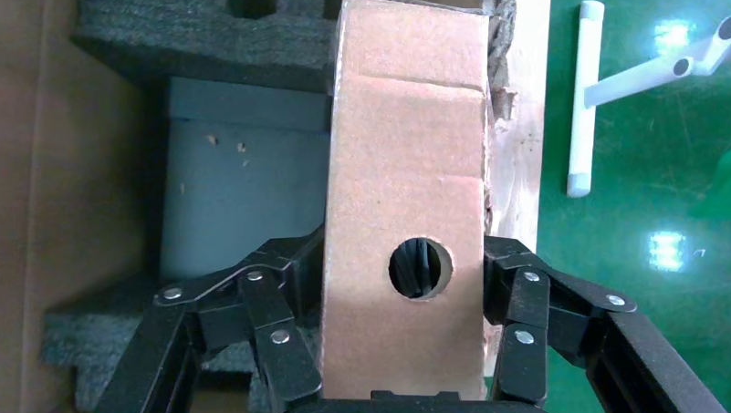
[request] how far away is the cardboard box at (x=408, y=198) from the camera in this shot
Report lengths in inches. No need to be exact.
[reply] 5 inches.
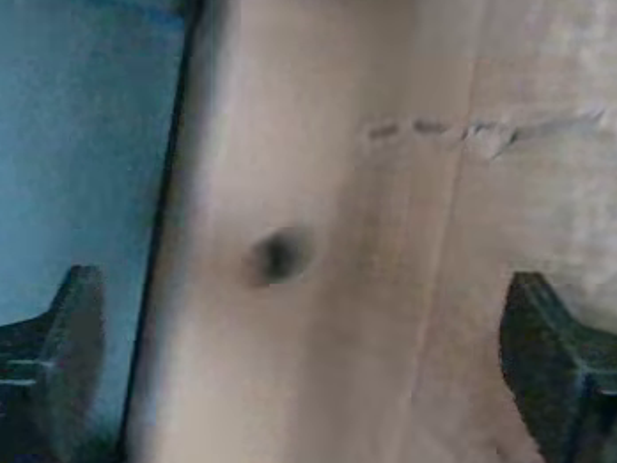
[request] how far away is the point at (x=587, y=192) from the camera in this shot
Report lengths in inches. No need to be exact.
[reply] 6 inches.
